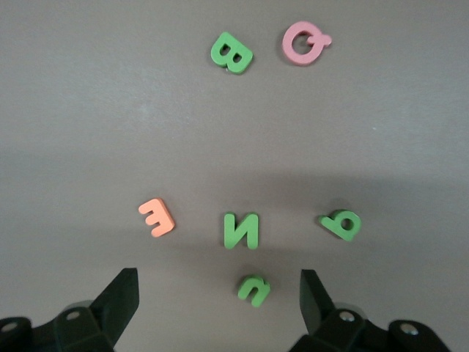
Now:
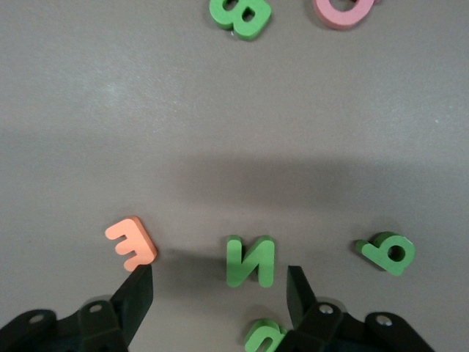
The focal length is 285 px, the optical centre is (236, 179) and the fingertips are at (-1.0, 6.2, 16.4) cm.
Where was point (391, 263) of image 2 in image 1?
[344, 231]
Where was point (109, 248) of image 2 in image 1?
[140, 221]
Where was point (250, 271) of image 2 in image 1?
[241, 237]
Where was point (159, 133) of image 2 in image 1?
[176, 138]
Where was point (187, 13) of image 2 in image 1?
[196, 57]
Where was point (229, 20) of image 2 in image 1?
[224, 61]
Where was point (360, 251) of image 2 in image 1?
[321, 222]
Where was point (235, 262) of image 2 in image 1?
[230, 231]
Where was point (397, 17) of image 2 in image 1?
[341, 57]
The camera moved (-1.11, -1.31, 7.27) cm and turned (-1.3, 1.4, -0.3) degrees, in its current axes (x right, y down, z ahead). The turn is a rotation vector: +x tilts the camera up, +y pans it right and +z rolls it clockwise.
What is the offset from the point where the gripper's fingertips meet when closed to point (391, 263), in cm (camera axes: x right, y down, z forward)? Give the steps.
Same point in image 1: (344, 231)
Lens distortion: small
Corrected for the turn = (344, 231) rotated by (1.3, -1.4, 0.3) degrees = (335, 224)
Disparity in x = 335 - 391 = -56 px
Pixels from centre = 335 - 236 = 99 px
Depth = (focal length × move right - pixels from centre × move ahead) / disparity = (285 × (-1.11) - 99 × 7.27) / (-56) = (-316.35 - 719.73) / (-56) = -1036.08 / (-56) = 18.5 cm
Right of the camera = (x - centre x) × depth / focal length = (391 - 236) × 18.5 / 285 = 10.1 cm
Down from the camera = (y - centre y) × depth / focal length = (263 - 179) × 18.5 / 285 = 5.5 cm
From the fingertips = (right, down, depth) - fingertips = (10.1, 5.5, 18.5) - (-1.0, 6.2, 16.4) = (11.1, -0.7, 2.1) cm
Between the fingers? no
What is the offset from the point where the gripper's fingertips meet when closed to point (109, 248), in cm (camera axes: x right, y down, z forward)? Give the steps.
Same point in image 1: (140, 221)
Lens distortion: small
Corrected for the turn = (140, 221) rotated by (1.3, -1.4, 0.3) degrees = (132, 214)
Disparity in y = 214 - 248 = -34 px
Pixels from centre = 214 - 179 = 35 px
Depth = (focal length × move down - pixels from centre × move ahead) / disparity = (285 × (-1.31) - 35 × 7.27) / (-34) = (-373.35 - 254.45) / (-34) = -627.8 / (-34) = 18.5 cm
Right of the camera = (x - centre x) × depth / focal length = (109 - 236) × 18.5 / 285 = -8.2 cm
Down from the camera = (y - centre y) × depth / focal length = (248 - 179) × 18.5 / 285 = 4.5 cm
From the fingertips = (right, down, depth) - fingertips = (-8.2, 4.5, 18.5) - (-1.0, 6.2, 16.4) = (-7.2, -1.7, 2.1) cm
Between the fingers? no
